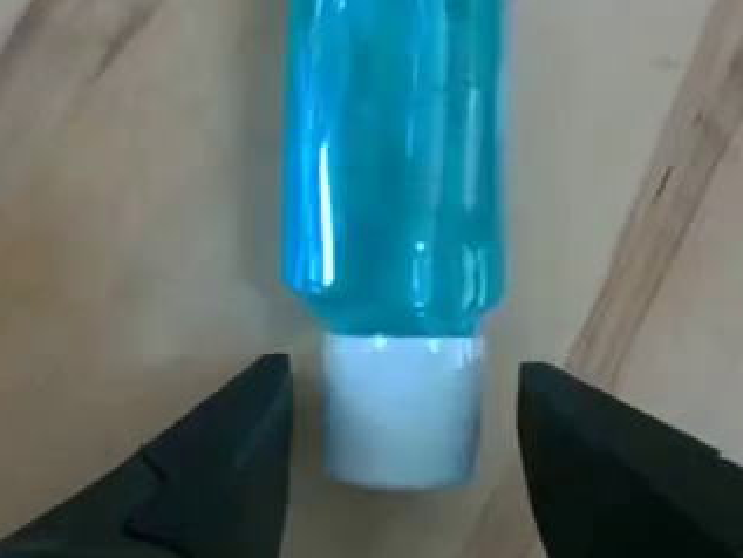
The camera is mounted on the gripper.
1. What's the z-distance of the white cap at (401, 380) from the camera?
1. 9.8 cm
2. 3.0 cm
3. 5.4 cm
1
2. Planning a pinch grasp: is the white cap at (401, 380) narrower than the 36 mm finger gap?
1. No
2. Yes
2
